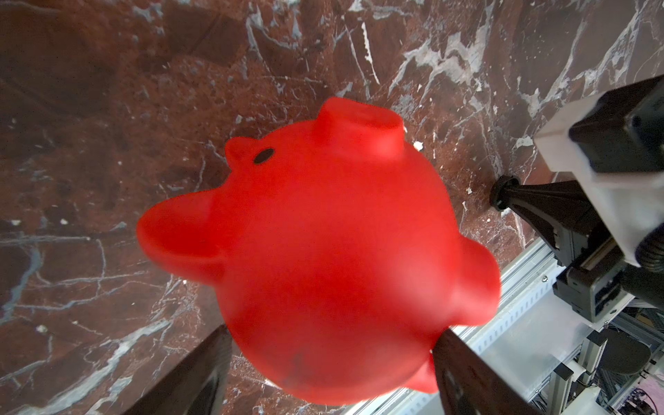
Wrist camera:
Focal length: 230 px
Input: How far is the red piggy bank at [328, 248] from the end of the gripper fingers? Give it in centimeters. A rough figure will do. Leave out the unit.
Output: 5
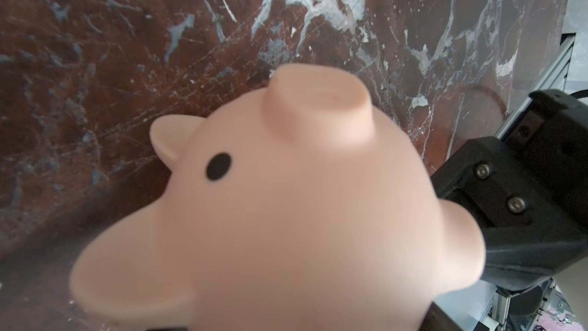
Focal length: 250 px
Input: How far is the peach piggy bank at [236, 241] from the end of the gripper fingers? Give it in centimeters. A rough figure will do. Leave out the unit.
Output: 5
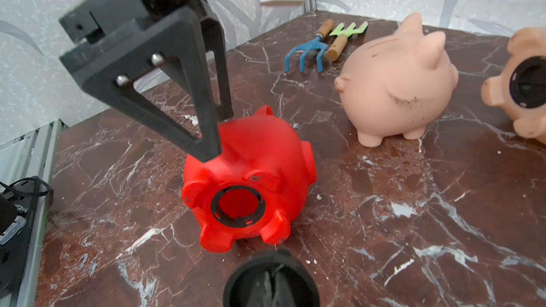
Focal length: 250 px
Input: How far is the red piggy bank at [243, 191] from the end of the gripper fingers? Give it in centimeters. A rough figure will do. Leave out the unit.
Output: 11
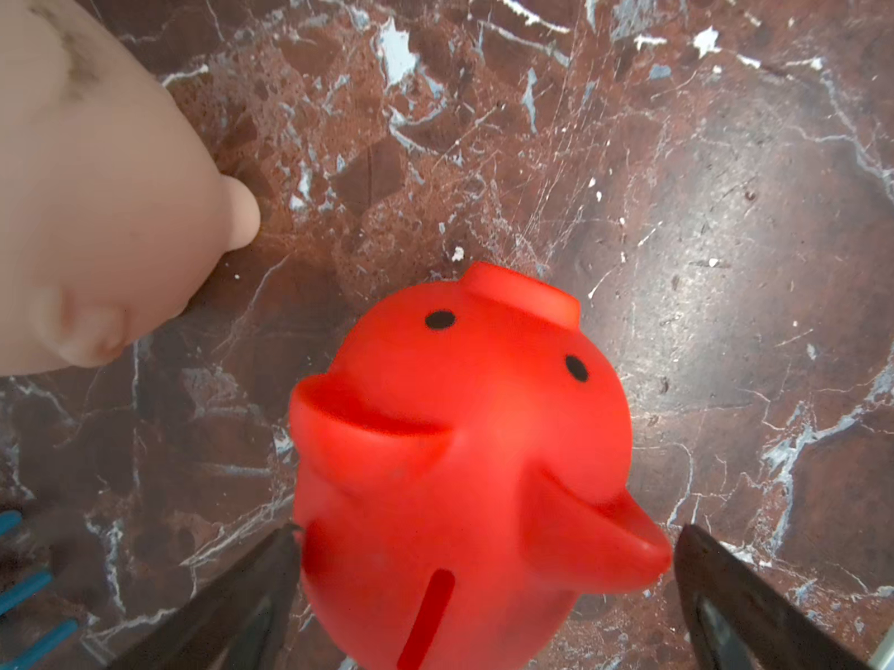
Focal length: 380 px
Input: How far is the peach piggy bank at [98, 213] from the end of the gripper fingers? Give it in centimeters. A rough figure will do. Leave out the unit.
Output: 13
